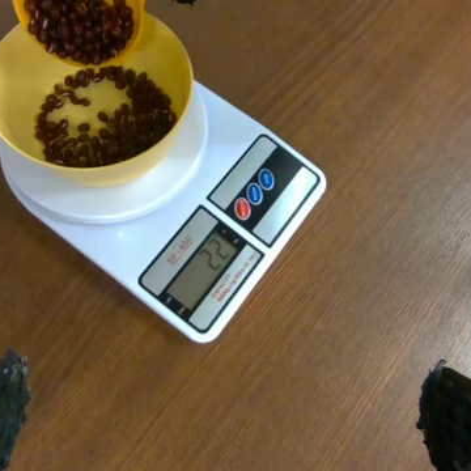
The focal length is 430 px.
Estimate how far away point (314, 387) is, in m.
0.280
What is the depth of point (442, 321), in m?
0.300
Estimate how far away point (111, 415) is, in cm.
26.6
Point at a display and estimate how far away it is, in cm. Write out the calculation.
Pixel: (194, 281)
Edges: (180, 300), (226, 240)
Size in the image = sqrt((226 - 180)^2 + (300 - 240)^2) = 76 px
True size: about 5.1 cm
Depth = focal length * true size / size in the image = 430 * 5.1 / 76 = 28.9 cm
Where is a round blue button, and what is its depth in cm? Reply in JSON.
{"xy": [266, 177], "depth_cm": 30.6}
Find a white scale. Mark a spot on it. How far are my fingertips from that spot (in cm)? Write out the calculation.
Where the fingertips would meet: pixel (226, 386), depth: about 9.5 cm
White scale: pixel (185, 230), depth: about 28.6 cm
Forward = object depth - fingertip depth = 28.6 - 9.5 = 19.1 cm
Right of the fingertips: about -2.9 cm
Down from the fingertips: about -3.7 cm
Straight-line distance = sqrt(forward^2 + right^2 + down^2) = sqrt(19.1^2 + (-2.9)^2 + (-3.7)^2) = 19.7 cm
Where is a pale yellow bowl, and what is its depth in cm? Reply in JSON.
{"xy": [25, 72], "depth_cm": 26.7}
